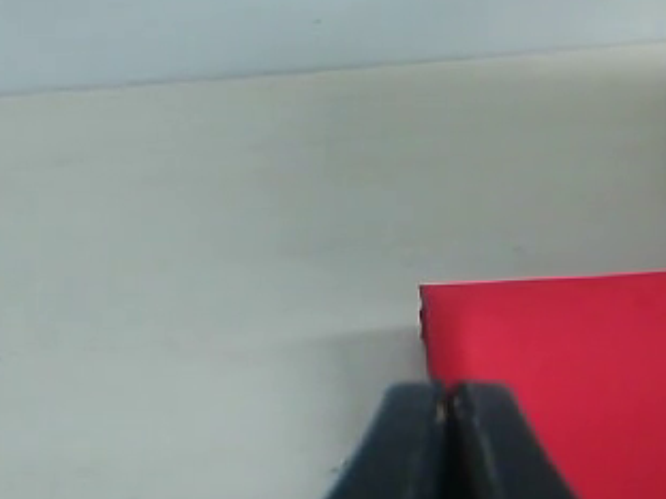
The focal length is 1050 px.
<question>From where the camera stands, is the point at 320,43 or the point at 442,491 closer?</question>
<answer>The point at 442,491.</answer>
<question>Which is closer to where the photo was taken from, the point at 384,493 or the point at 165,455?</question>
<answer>The point at 384,493.</answer>
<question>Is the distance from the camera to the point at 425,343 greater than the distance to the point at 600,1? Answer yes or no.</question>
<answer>No.</answer>
